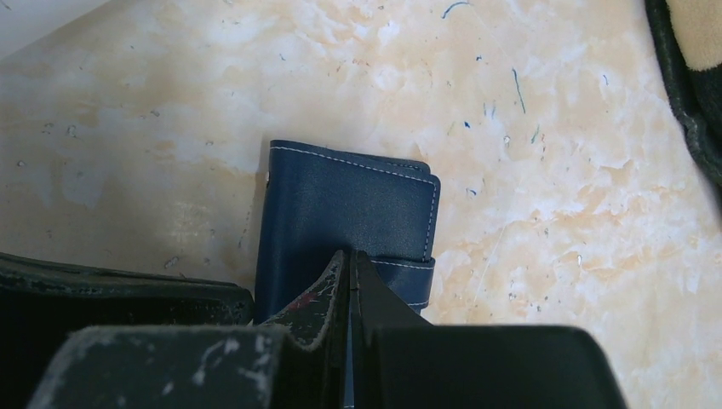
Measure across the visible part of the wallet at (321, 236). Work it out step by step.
Physical size: about 7.8 cm
Endpoints: (260, 230), (430, 248)
Size in pixels = sqrt((430 - 260)^2 + (248 - 230)^2) = 171 px
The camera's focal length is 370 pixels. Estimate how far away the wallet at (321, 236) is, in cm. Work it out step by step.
Depth = focal length * physical size / size in pixels = 370 * 7.8 / 171 = 16.9 cm
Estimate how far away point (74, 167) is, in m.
0.133
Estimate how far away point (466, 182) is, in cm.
18.7
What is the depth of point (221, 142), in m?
0.149
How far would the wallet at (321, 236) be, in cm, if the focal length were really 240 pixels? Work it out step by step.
Depth = focal length * physical size / size in pixels = 240 * 7.8 / 171 = 10.9 cm
